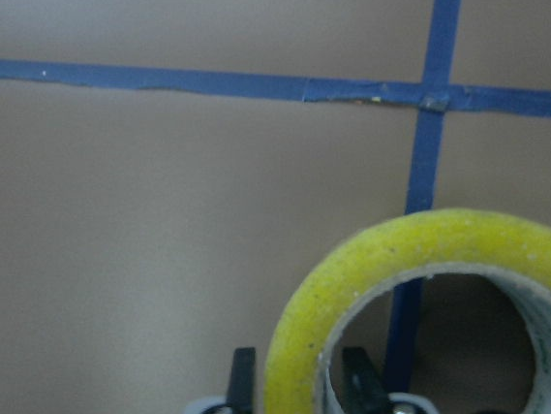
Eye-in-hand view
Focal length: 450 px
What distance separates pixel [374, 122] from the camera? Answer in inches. 7.1
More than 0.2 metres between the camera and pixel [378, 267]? No
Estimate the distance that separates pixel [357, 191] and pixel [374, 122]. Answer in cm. 2.8
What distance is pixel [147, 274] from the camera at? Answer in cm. 19.2
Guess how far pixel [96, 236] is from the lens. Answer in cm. 19.6
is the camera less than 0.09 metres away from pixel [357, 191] No
